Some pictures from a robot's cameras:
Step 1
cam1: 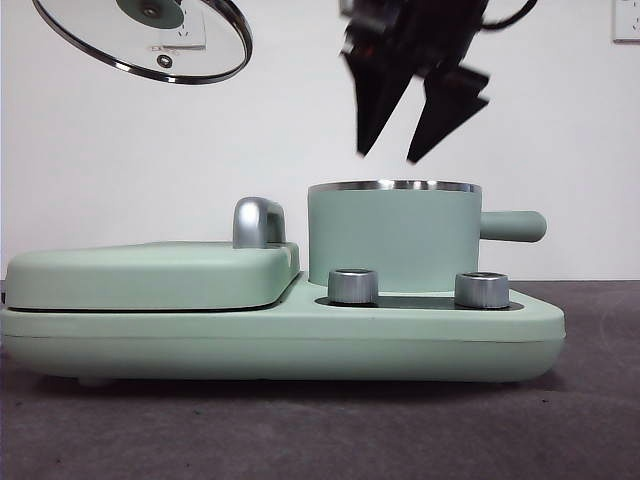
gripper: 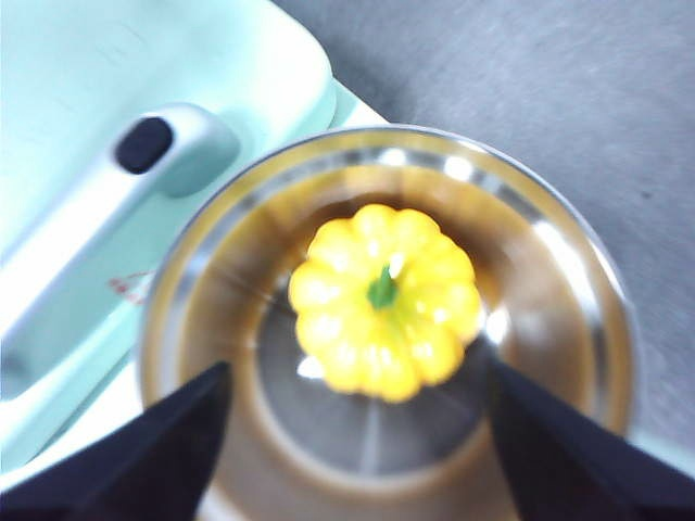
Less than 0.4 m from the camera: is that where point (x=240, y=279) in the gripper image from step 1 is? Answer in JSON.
{"answer": true}
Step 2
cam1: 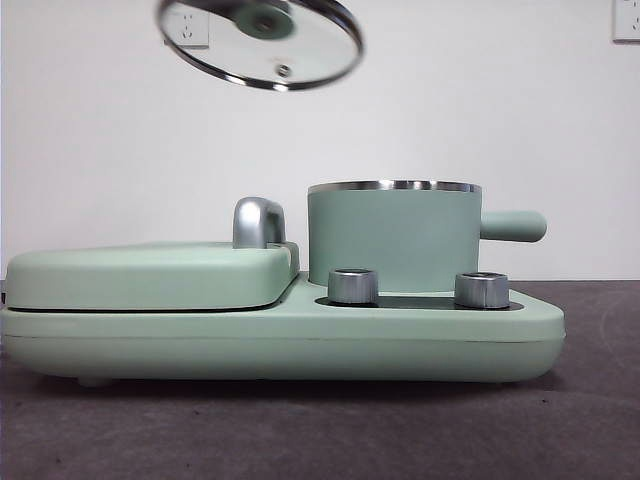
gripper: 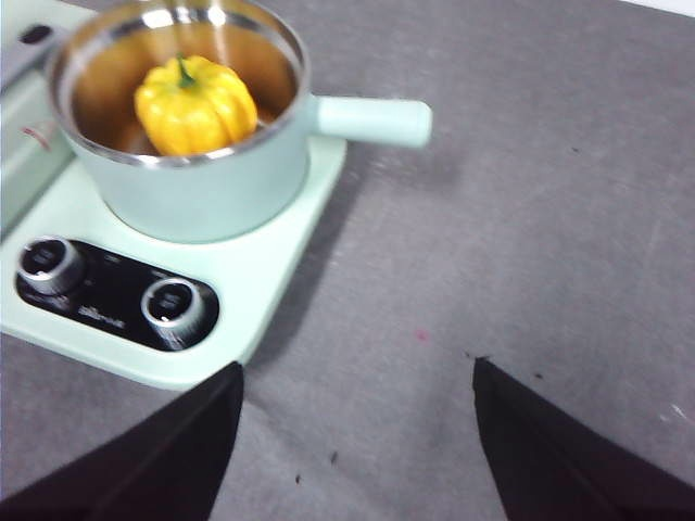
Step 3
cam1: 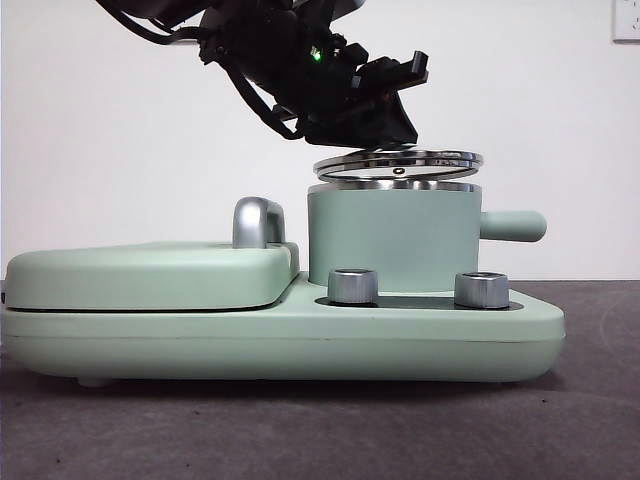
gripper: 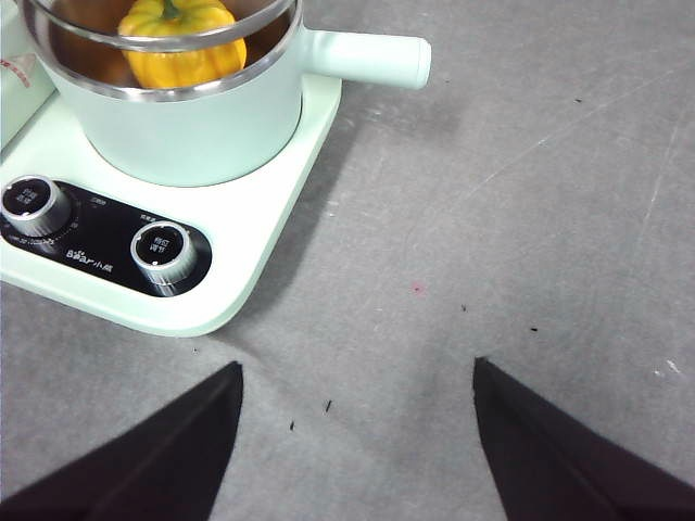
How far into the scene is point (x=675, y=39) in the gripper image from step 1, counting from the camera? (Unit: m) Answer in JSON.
{"answer_m": 0.309}
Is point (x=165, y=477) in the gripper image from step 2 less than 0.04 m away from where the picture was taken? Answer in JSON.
{"answer": false}
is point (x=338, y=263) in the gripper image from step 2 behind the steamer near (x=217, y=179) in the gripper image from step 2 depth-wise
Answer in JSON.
{"answer": true}
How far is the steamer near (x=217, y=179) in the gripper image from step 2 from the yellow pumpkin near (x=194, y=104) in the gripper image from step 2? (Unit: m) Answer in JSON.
{"answer_m": 0.079}
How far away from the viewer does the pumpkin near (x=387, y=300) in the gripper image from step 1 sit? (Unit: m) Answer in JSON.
{"answer_m": 0.183}
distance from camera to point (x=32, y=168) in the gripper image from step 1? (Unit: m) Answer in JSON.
{"answer_m": 0.212}
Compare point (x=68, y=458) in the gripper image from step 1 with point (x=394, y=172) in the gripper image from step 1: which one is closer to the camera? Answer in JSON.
{"answer": "point (x=68, y=458) in the gripper image from step 1"}
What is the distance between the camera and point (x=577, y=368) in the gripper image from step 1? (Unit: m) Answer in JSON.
{"answer_m": 0.159}
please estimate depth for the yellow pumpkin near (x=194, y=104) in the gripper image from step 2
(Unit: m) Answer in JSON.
{"answer_m": 0.334}
